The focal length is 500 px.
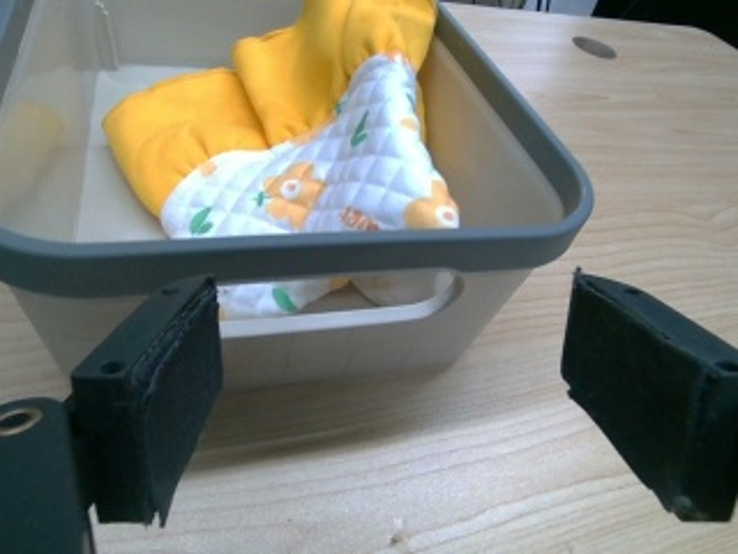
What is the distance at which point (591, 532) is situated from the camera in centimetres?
18.9

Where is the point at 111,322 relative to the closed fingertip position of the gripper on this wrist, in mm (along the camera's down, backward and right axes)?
(5, -18, -73)

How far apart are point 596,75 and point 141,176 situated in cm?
44.6

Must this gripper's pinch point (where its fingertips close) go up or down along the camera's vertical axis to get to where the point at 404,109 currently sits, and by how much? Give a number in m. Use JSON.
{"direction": "up", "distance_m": 0.070}

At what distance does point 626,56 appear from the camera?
0.544m

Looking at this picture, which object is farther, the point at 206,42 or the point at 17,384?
the point at 206,42

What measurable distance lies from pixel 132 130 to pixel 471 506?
223mm

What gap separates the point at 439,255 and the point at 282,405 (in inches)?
3.65

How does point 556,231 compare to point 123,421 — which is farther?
point 556,231

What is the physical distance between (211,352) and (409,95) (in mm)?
143

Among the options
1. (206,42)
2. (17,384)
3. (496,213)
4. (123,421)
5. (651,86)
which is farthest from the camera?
(651,86)

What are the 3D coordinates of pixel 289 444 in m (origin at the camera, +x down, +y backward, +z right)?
(0.062, -0.184, -0.030)

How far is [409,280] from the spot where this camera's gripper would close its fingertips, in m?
0.076

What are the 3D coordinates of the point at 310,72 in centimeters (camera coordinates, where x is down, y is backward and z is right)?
(-9.9, -24.1, -2.9)

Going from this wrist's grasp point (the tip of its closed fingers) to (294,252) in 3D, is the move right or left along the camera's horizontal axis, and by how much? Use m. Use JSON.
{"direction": "left", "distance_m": 0.022}

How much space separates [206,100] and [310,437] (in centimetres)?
17.7

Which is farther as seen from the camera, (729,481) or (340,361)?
(340,361)

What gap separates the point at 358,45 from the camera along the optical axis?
211 mm

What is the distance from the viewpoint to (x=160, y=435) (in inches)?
2.75

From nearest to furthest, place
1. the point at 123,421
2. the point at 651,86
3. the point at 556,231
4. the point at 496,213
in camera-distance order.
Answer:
the point at 123,421 < the point at 556,231 < the point at 496,213 < the point at 651,86

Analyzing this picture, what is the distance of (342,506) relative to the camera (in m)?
0.174

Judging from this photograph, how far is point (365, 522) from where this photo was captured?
0.172 metres

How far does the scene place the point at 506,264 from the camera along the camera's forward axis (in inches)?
6.09

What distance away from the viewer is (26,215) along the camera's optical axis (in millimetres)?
162

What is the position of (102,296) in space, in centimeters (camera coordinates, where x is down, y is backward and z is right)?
(0.5, -11.9, -6.5)

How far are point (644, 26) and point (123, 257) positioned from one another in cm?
72.6

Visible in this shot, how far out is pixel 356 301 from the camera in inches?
8.19
